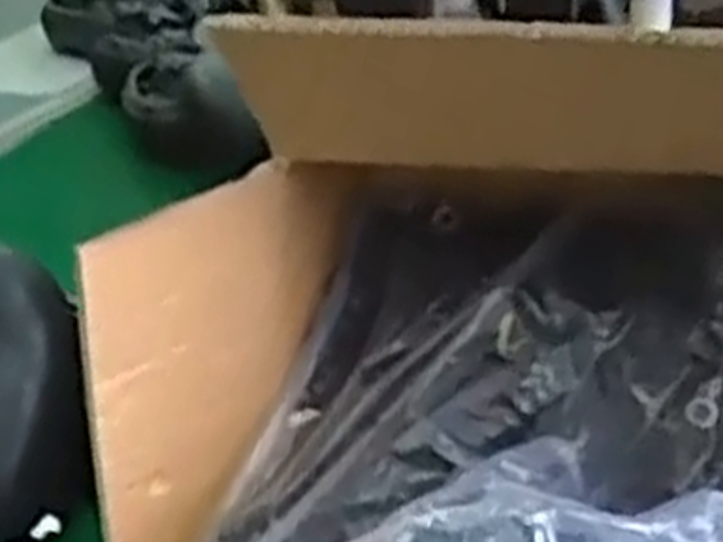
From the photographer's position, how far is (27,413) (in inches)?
33.05

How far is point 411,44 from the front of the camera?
0.580 meters

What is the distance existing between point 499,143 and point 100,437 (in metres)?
0.232

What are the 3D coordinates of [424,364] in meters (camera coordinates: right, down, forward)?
(0.032, 0.047, 0.742)

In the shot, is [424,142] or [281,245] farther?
[281,245]

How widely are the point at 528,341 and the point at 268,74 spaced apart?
19.9cm

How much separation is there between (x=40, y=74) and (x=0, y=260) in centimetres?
91.5

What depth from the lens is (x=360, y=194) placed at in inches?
32.18

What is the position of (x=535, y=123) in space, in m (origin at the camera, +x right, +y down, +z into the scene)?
(0.074, -0.063, 0.627)

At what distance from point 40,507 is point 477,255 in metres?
0.338

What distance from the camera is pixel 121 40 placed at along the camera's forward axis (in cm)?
159.4

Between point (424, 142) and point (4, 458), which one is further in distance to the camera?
point (4, 458)

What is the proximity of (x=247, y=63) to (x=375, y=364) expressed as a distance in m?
0.202

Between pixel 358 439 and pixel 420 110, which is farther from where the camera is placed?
pixel 358 439

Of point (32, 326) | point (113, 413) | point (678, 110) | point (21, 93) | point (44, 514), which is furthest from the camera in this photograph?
point (21, 93)

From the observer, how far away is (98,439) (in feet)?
2.244

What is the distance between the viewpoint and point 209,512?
0.757 m

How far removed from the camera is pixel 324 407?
0.757 metres

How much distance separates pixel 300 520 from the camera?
0.705 m

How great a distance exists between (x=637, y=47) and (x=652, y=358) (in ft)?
0.699

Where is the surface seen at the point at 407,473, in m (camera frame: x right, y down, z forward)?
(0.022, 0.096, 0.697)

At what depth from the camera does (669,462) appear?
0.708 metres

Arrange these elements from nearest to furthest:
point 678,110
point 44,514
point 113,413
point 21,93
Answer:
point 678,110 → point 113,413 → point 44,514 → point 21,93
